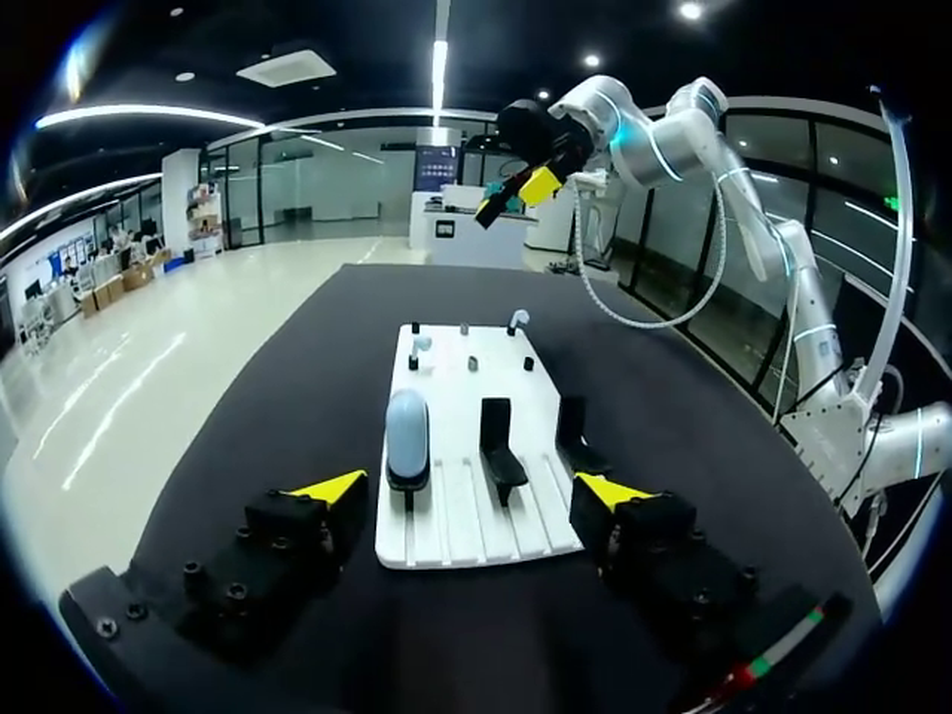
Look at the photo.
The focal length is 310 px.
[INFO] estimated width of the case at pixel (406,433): 2.4 centimetres
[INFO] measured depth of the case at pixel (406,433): 16.4 centimetres
